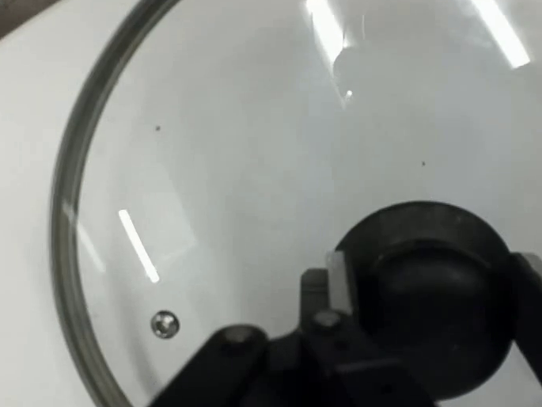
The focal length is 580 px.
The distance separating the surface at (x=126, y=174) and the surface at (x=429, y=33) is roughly 14.1cm.
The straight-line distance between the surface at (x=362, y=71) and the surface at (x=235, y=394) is 16.6cm.
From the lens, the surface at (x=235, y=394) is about 10.0cm away.
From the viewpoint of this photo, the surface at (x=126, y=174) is 26.2cm away.
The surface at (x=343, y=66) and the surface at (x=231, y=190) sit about 7.0cm from each other.
